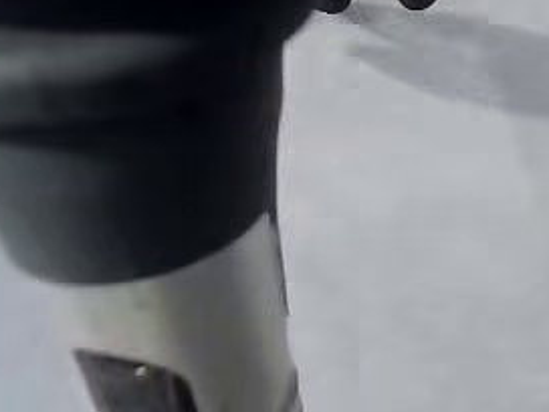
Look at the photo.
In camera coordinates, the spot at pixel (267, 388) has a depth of 3 in.
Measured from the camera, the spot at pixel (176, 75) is 2 in away.
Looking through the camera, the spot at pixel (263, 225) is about 3 in away.
